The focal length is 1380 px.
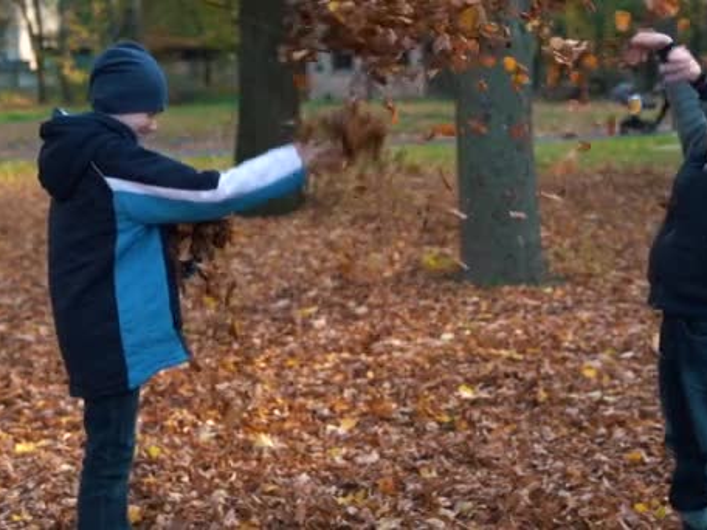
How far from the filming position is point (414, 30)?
5.02 m

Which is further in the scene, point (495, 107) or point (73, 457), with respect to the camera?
point (495, 107)

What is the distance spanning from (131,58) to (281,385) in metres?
3.65

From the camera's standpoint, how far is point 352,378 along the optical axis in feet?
26.0

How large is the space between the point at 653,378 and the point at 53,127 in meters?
4.27

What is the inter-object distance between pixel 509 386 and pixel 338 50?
293 centimetres

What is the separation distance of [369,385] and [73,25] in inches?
1847

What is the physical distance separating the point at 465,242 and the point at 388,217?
13.2 ft

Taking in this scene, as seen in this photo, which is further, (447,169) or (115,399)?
(447,169)

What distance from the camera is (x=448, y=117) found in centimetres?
3332

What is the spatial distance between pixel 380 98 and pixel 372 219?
30.4ft

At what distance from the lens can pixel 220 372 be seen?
818 centimetres

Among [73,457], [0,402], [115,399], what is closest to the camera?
[115,399]

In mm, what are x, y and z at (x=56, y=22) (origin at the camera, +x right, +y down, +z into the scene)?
(-13450, -10997, 63027)

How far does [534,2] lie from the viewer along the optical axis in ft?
18.5

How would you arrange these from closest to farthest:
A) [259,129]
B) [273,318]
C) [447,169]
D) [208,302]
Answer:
[208,302] < [273,318] < [259,129] < [447,169]

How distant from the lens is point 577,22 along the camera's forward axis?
1035 cm

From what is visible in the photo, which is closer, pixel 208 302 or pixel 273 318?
pixel 208 302

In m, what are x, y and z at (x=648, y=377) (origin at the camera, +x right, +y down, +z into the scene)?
(1.64, 0.62, 7.63)

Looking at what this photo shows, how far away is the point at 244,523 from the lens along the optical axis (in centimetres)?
546

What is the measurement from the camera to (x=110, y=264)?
4.30m

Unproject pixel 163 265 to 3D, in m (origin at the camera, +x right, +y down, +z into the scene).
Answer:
(-0.61, 0.00, 4.42)

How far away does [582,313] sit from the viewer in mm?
9662
